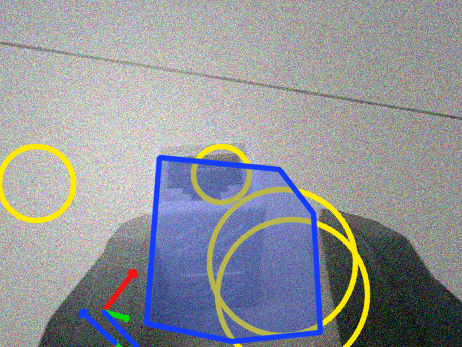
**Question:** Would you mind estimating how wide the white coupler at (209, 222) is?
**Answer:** approx. 2.0 cm

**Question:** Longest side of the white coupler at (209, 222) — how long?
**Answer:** approx. 3.5 cm

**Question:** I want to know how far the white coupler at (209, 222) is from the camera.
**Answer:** approx. 7.7 cm

